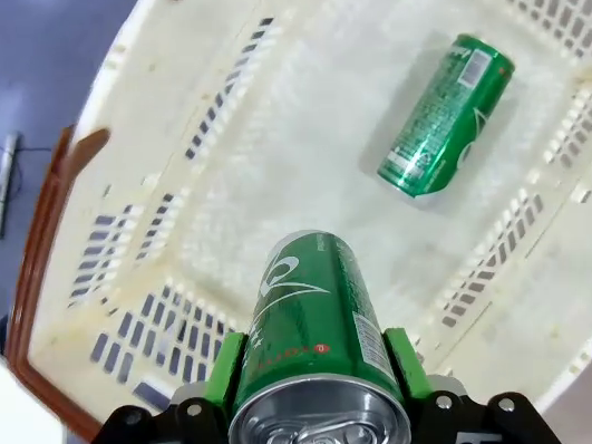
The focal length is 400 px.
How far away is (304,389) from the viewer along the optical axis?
0.096 m

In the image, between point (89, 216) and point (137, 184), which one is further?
point (137, 184)

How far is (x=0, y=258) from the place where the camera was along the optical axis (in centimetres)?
152.2

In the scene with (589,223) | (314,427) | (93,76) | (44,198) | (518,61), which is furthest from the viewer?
(93,76)

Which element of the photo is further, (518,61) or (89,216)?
(518,61)

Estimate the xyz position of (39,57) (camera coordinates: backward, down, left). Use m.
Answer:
(-1.282, -0.657, 1.017)

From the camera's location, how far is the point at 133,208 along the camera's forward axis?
25.1 centimetres

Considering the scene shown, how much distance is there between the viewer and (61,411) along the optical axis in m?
0.184

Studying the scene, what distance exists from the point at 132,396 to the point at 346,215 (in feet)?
0.718

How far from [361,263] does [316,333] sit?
23.7 cm

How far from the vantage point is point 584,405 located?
1.119 ft

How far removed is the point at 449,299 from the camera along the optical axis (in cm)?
31.6

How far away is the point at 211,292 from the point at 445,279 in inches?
8.50

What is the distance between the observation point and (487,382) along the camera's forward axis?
0.194 metres

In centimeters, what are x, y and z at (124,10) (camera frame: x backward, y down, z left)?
(-119.2, -73.9, 60.3)

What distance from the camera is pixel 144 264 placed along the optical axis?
33.5 centimetres

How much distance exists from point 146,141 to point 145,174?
0.030 meters

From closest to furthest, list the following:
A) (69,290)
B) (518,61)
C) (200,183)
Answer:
(69,290) → (518,61) → (200,183)

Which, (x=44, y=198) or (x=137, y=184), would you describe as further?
(x=137, y=184)

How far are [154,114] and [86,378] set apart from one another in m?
0.162

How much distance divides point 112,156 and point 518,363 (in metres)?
0.233

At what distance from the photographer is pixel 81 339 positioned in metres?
0.240

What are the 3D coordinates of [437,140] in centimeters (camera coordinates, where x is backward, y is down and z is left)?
(-26.7, -5.8, -9.8)
